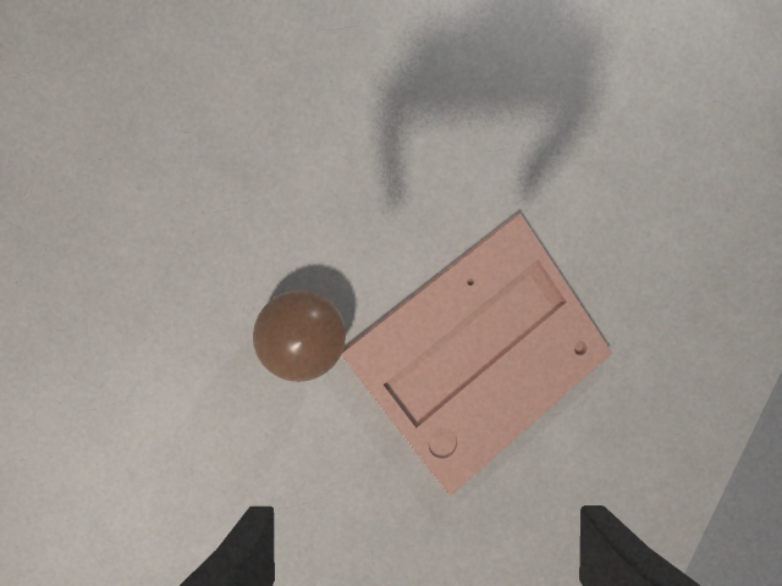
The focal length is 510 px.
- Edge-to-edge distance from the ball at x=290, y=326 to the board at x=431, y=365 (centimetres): 1
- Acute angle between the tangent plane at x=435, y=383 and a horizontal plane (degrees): 0
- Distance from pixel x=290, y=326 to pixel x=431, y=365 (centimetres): 14
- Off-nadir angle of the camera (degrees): 13
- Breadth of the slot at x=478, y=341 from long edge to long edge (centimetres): 5
